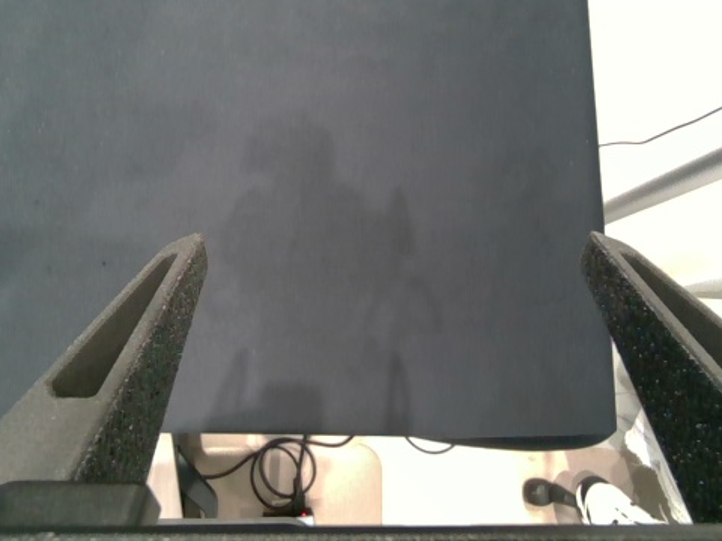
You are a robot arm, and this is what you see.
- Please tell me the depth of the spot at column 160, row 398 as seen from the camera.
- 3.8 inches
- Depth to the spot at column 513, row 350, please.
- 14.0 inches
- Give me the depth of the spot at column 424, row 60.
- 15.0 inches
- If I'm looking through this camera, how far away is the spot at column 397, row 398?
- 13.1 inches
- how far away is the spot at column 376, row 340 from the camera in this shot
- 13.3 inches
